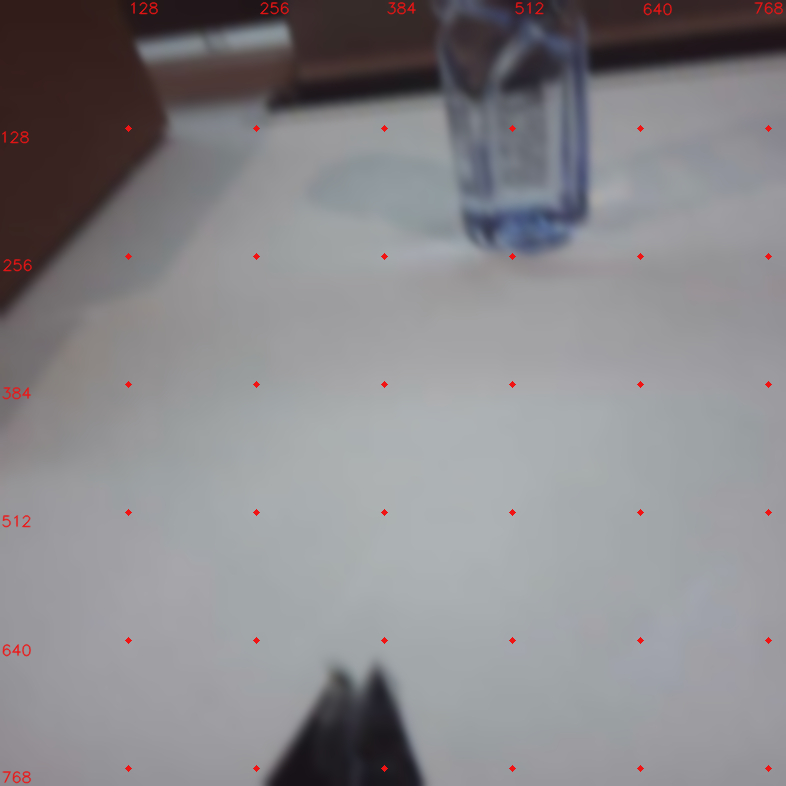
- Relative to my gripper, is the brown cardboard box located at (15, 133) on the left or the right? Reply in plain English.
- Measured against the claw, the brown cardboard box located at (15, 133) lies left.
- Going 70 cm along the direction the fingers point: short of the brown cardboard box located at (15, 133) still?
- No
